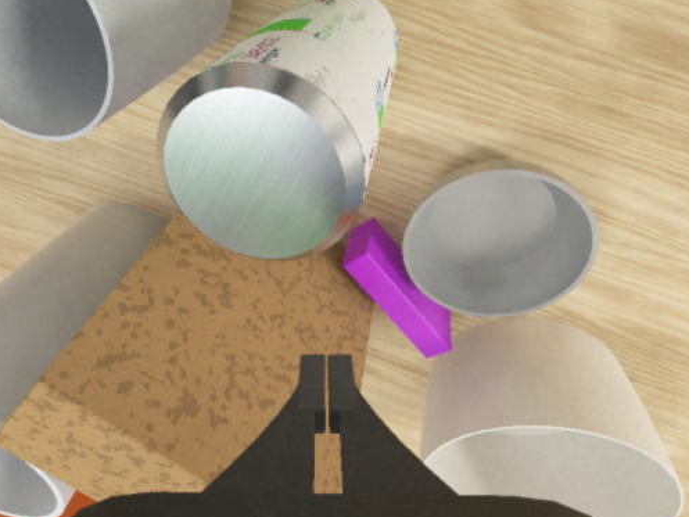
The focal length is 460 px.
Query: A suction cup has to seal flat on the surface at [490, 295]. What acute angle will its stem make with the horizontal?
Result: 16 deg
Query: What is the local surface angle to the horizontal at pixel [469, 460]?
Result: 85 deg
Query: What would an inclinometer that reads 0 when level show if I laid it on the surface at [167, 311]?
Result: 90 deg
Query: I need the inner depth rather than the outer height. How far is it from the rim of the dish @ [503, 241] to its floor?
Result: 1.1 inches
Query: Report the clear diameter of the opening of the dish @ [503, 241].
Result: 3.3 inches
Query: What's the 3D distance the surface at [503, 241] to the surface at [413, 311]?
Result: 2.4 inches
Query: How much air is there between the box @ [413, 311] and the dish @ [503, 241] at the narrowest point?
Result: 0.3 inches
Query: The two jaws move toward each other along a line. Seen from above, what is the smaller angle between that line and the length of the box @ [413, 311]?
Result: 51 deg
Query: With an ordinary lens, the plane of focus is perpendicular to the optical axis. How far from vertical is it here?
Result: 52 deg
